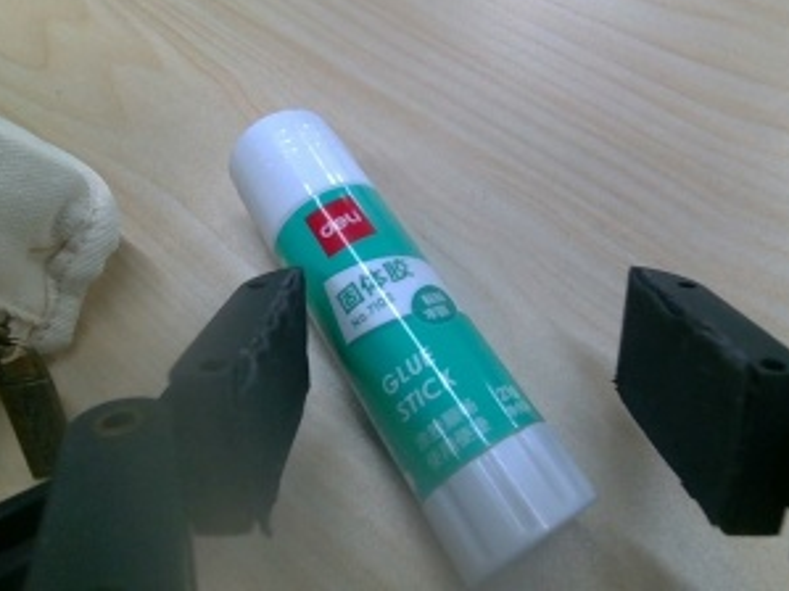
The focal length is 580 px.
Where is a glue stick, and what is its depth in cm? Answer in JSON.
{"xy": [500, 486], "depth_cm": 8.6}
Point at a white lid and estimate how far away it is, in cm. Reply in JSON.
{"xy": [291, 162], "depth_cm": 11.9}
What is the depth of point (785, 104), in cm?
15.0
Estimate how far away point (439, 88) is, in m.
0.16
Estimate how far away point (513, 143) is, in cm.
14.8
